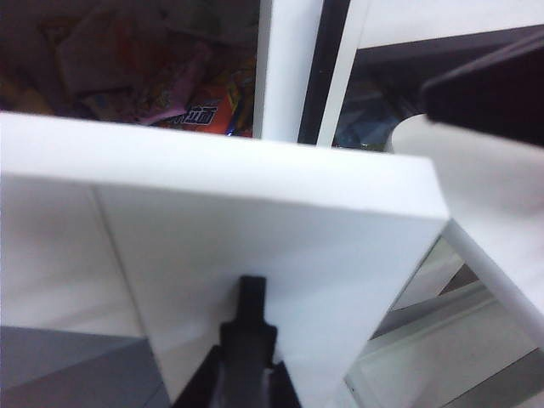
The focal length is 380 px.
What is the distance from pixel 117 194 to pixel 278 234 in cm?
3.4

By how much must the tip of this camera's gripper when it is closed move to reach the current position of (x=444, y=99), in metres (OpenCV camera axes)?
(0.057, -0.068, 0.017)

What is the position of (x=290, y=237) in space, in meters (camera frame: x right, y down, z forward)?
(0.002, 0.007, 0.085)

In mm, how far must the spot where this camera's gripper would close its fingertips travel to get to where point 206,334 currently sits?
23

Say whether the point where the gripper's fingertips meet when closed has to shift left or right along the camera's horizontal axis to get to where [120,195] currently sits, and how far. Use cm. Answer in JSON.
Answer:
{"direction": "left", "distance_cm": 2.2}

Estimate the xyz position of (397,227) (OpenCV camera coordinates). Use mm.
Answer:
(26, 5, 83)

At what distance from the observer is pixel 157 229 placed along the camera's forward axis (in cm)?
8.2

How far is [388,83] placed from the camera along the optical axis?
0.967 ft

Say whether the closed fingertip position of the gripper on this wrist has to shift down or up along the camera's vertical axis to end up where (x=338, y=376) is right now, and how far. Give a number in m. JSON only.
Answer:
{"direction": "down", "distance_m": 0.026}

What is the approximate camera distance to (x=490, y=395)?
0.482 m

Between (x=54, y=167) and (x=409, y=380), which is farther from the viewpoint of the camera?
(x=409, y=380)

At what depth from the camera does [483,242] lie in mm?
221

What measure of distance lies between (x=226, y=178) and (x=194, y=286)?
36 millimetres

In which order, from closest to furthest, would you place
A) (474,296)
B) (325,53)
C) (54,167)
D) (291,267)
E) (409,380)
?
(54,167), (291,267), (325,53), (409,380), (474,296)

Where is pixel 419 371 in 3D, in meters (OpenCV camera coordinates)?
(0.198, 0.235, 0.548)

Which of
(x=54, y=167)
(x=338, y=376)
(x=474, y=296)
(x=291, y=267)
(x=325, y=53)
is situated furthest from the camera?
(x=474, y=296)

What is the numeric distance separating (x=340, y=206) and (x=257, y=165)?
0.019 metres

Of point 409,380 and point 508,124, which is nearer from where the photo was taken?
point 508,124

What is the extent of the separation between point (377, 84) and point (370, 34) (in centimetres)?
4.4

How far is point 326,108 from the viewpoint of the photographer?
0.264 metres

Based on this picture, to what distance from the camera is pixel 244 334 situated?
86mm

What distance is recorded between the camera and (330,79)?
249 millimetres

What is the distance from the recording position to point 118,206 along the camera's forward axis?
0.255 ft

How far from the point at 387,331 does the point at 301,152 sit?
1.919 feet

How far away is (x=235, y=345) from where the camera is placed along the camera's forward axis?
0.087 metres

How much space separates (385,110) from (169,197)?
27.3 cm
